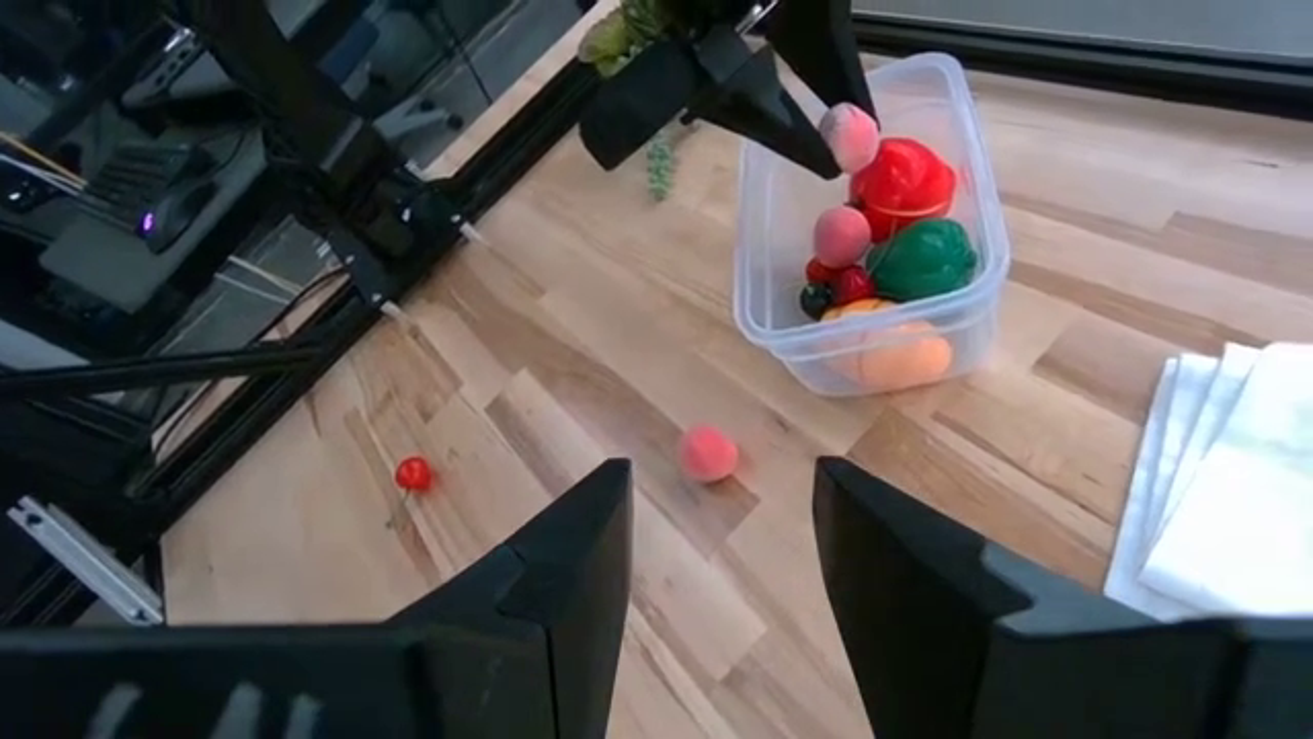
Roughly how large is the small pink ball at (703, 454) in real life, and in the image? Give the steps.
Actual size ≈ 3.2 cm
Endpoints: (680, 454), (737, 454)
Size in pixels = 737 − 680 = 57 px
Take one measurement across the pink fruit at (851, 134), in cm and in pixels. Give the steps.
Actual size ≈ 3.2 cm
Endpoints: (837, 108), (868, 163)
Size in pixels = √((868 − 837)² + (163 − 108)²) = 63 px
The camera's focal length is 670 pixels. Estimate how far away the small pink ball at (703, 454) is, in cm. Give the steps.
Distance = focal length × actual size ÷ size in pixels = 670 × 3.2 ÷ 57 = 37.6 cm
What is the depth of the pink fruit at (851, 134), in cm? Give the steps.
Distance = focal length × actual size ÷ size in pixels = 670 × 3.2 ÷ 63 = 34.0 cm
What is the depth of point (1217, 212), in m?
0.329
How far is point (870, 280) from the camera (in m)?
0.362
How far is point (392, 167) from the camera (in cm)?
62.1
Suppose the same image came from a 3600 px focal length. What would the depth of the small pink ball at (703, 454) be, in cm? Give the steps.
Distance = focal length × actual size ÷ size in pixels = 3600 × 3.2 ÷ 57 = 202.1 cm
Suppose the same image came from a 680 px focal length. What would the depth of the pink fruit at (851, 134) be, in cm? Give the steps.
Distance = focal length × actual size ÷ size in pixels = 680 × 3.2 ÷ 63 = 34.5 cm
